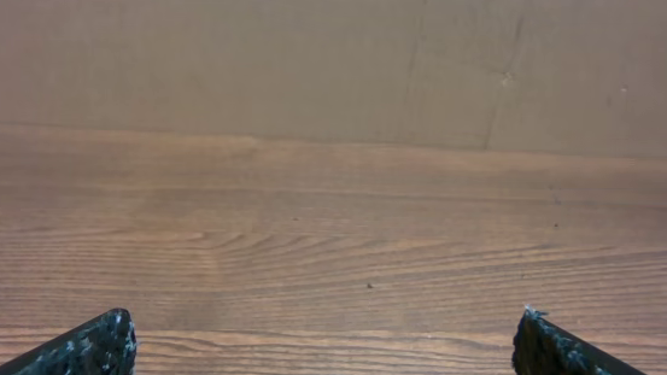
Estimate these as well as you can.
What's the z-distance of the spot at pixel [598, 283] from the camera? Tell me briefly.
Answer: The camera depth at the spot at pixel [598, 283] is 37.6cm.
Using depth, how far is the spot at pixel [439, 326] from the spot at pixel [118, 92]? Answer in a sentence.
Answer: A string stretched from the spot at pixel [439, 326] to the spot at pixel [118, 92] would measure 54.5cm.
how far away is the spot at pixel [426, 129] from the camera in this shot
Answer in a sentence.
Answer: The camera is separated from the spot at pixel [426, 129] by 63.3cm.
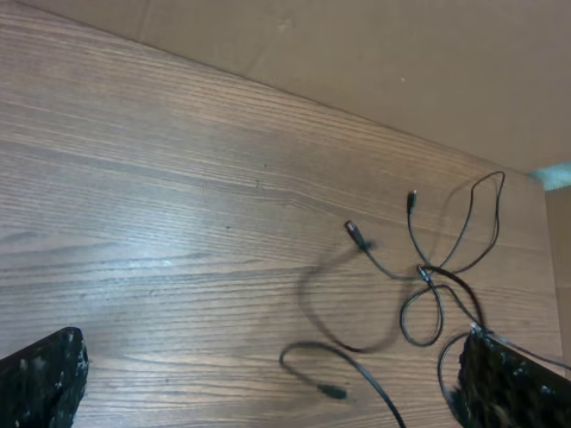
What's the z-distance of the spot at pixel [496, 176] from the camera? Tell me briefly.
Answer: The camera depth at the spot at pixel [496, 176] is 80.5cm.
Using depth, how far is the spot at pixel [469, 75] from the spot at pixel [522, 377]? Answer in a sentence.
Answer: A string stretched from the spot at pixel [469, 75] to the spot at pixel [522, 377] would measure 54.7cm.
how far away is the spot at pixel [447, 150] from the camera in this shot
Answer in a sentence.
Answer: The camera is separated from the spot at pixel [447, 150] by 74.4cm.
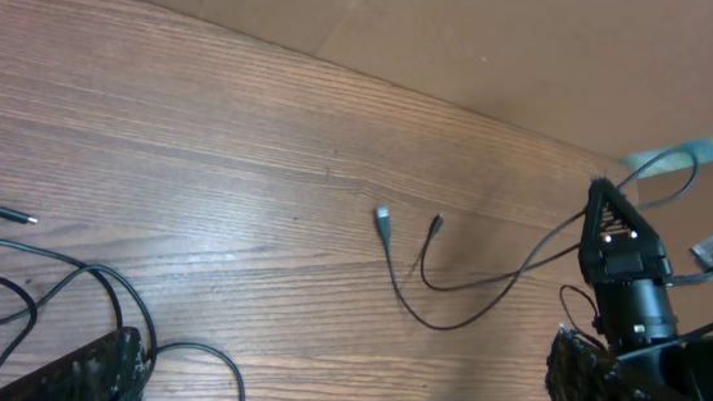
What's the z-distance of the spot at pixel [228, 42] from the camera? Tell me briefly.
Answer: The camera depth at the spot at pixel [228, 42] is 50.1cm.
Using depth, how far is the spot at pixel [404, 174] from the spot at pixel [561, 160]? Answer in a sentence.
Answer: A string stretched from the spot at pixel [404, 174] to the spot at pixel [561, 160] would measure 35.8cm.
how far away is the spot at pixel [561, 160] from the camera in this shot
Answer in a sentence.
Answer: The camera is separated from the spot at pixel [561, 160] by 76.6cm.
